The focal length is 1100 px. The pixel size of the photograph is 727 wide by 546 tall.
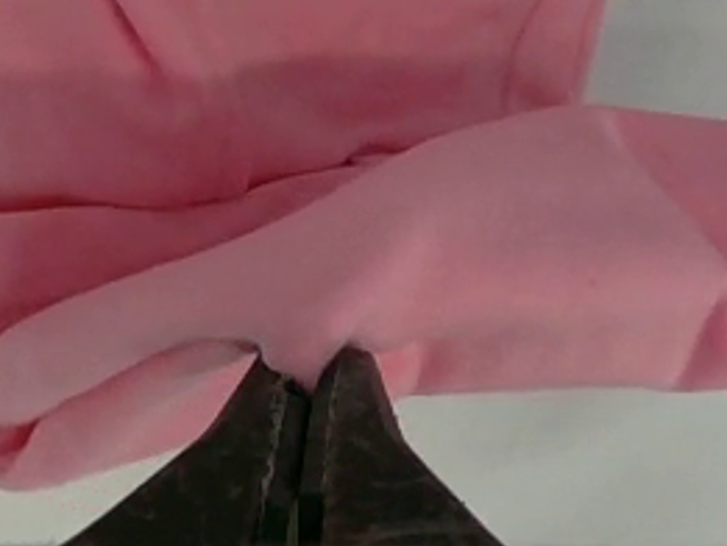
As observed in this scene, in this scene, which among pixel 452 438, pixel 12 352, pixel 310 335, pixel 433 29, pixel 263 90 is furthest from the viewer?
pixel 452 438

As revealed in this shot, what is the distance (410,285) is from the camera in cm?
15.3

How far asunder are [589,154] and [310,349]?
0.090 meters

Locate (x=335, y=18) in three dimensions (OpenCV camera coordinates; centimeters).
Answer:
(-0.7, -6.8, 28.9)

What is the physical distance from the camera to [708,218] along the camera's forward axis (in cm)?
21.5

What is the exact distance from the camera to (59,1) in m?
0.238

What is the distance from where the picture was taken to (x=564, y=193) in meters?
0.191

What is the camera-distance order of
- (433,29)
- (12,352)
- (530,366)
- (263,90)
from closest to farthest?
(530,366) < (12,352) < (263,90) < (433,29)

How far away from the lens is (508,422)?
0.413 m

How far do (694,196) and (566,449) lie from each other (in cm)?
24.6

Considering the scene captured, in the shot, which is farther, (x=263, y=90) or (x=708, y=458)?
(x=708, y=458)

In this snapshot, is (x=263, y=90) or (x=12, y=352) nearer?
(x=12, y=352)

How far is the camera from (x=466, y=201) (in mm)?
172

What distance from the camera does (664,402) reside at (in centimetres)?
48.3

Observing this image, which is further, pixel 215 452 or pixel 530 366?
pixel 530 366

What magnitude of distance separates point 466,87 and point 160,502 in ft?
0.824

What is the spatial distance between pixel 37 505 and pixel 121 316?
12.6 cm

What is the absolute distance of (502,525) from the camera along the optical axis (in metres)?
0.437

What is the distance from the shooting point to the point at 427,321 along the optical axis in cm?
15.8

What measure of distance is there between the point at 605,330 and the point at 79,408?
107 millimetres

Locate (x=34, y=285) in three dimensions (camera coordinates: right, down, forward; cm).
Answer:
(-7.4, 0.3, 24.7)

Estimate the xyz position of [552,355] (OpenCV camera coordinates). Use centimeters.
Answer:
(3.4, 1.5, 19.4)

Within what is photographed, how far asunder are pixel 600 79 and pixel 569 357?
0.199 metres
